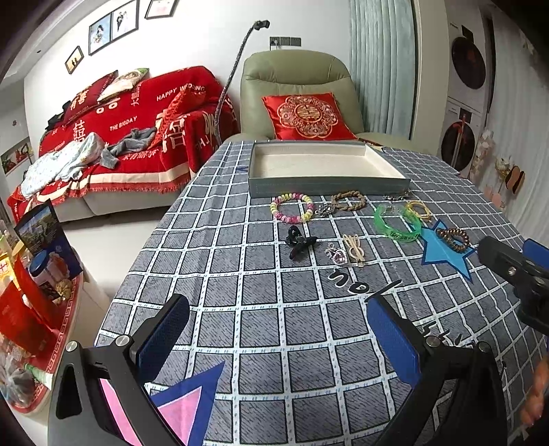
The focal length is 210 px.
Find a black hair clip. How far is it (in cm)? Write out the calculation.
Location: (294, 239)
Endpoints: (290, 258), (302, 235)
Size in the image = √((302 − 290)² + (258 − 235)²) = 26 px
Physical size ≈ 3.0 cm
Distance from the camera = focal length × physical size ÷ size in the image = 210 × 3.0 ÷ 26 = 24.2 cm
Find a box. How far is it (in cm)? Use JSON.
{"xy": [309, 167], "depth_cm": 41.9}
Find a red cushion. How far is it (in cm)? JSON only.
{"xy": [298, 116], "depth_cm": 93.6}
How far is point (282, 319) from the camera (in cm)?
17.7
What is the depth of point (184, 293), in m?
0.200
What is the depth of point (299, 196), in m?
0.325
